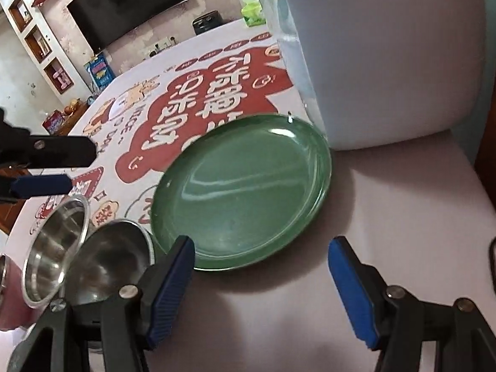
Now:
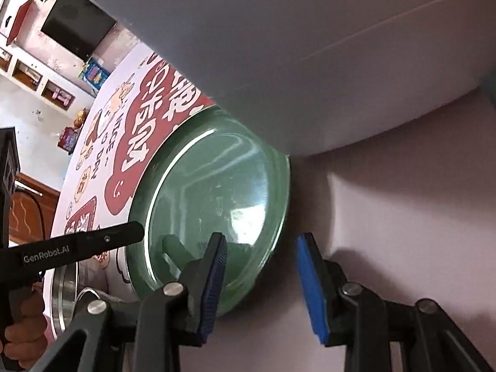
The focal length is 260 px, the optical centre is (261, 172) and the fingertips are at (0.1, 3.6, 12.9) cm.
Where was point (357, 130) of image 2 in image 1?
[371, 134]
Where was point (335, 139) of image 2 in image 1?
[359, 142]
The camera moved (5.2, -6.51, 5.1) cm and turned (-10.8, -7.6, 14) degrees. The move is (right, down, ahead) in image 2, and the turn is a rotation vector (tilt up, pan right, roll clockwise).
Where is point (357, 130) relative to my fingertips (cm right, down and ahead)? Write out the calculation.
Match in image 1: (371, 134)
Lens distortion: small
Without the rotation = (371, 134) rotated by (10.8, 7.6, -14) degrees = (401, 44)
Parallax in y = 44 - 130 = -86 px
Pixels from centre = 44 - 172 = -128 px
Depth = (focal length * move down - pixels from centre * move ahead) / parallax = (260 * (-6.51) - (-128) * 5.1) / (-86) = (-1692.6 - (-652.8)) / (-86) = -1039.8 / (-86) = 12.1 cm
Right of the camera ~ 4.7 cm
Down from the camera ~ -2.1 cm
From the fingertips = (right, down, depth) - fingertips = (4.7, -2.1, 12.1) - (0.1, 3.6, 12.9) = (4.6, -5.7, -0.8) cm
Would closing now pinch that exact spot? no
